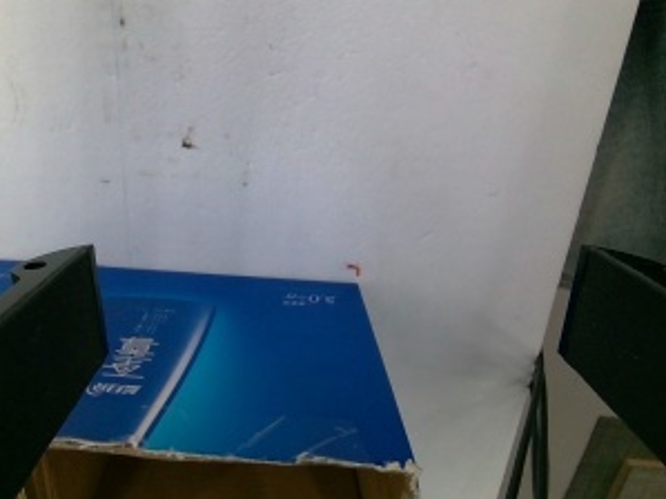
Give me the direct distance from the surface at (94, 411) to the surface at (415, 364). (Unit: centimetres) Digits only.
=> 24.0
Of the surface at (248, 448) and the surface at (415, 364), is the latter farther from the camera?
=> yes
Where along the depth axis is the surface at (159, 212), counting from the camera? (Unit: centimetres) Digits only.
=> 30.3
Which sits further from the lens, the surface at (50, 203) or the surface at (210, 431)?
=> surface at (50, 203)
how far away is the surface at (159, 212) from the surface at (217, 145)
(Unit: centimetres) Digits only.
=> 5.8
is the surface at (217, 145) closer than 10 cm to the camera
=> no
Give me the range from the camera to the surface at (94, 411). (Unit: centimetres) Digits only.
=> 18.4
